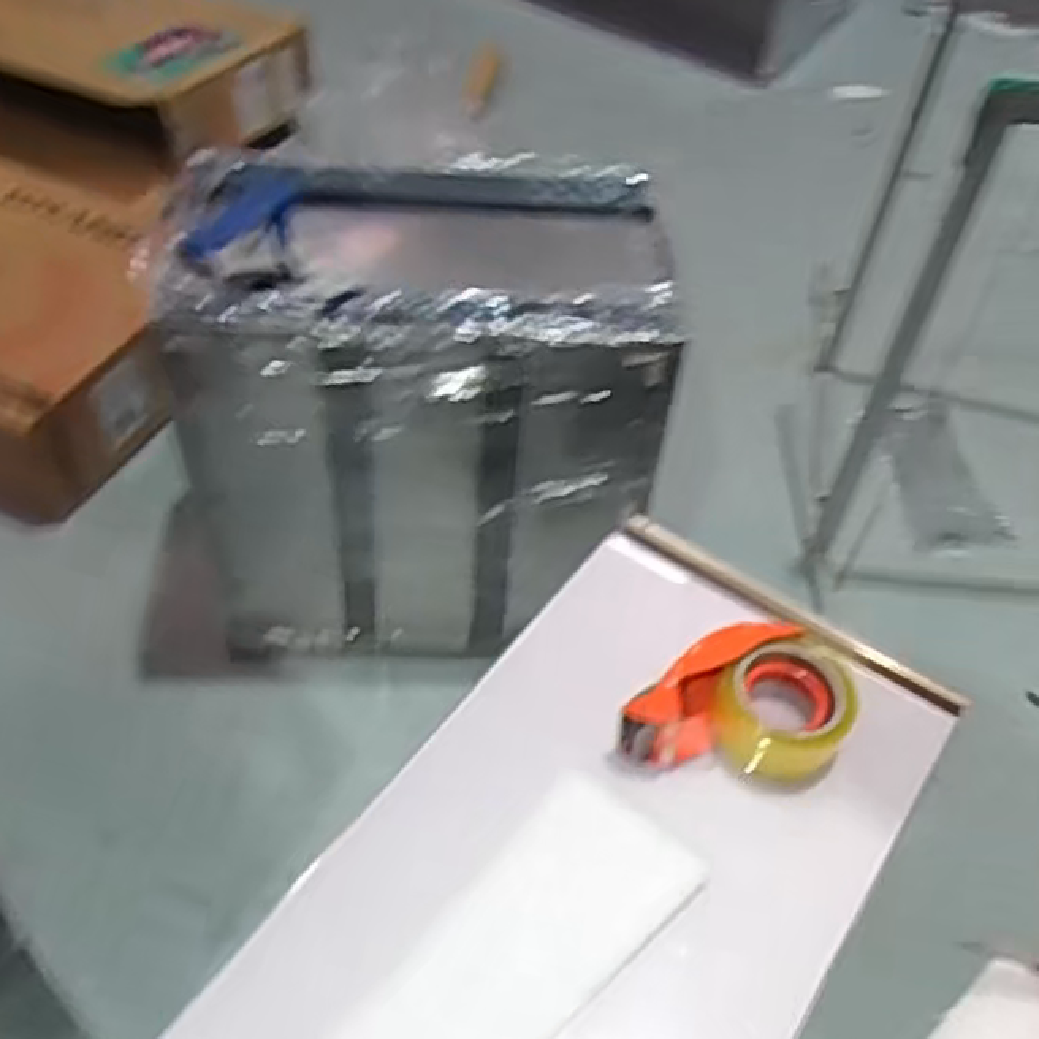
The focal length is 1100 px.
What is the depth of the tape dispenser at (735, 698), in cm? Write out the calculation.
Endpoints: (621, 710), (858, 710)
Real size: about 19.2 cm
Apparent size = 858 - 621 = 237 px
Distance from the camera = focal length * real size / apparent size = 1100 * 19.2 / 237 = 89.1 cm
